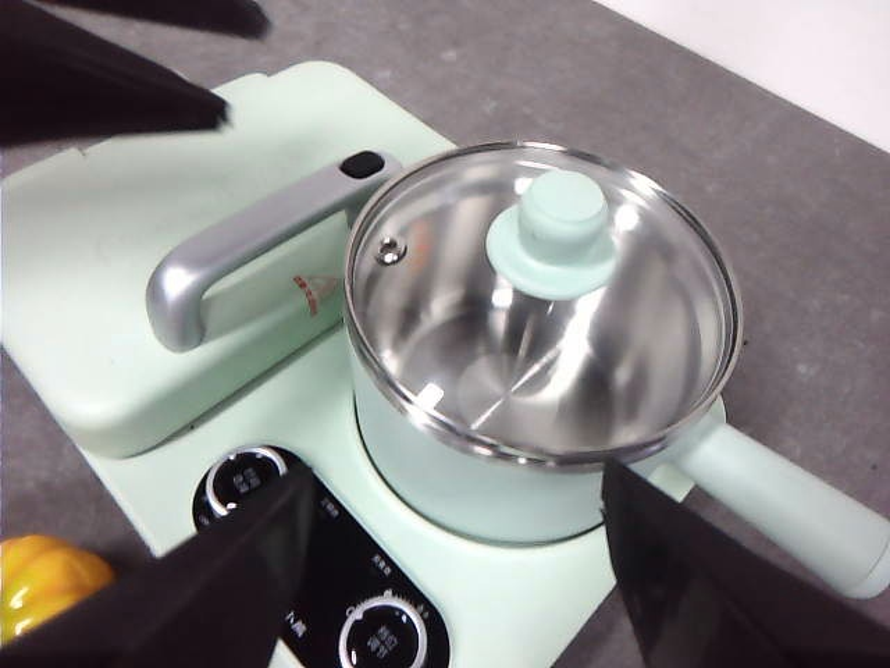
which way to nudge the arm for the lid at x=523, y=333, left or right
right

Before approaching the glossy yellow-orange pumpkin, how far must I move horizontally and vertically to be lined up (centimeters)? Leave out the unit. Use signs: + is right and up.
(-16.7, -11.2)

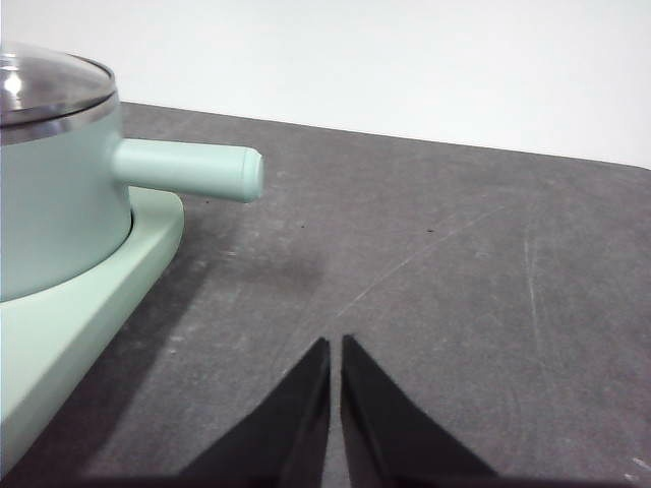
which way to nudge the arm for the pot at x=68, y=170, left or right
left

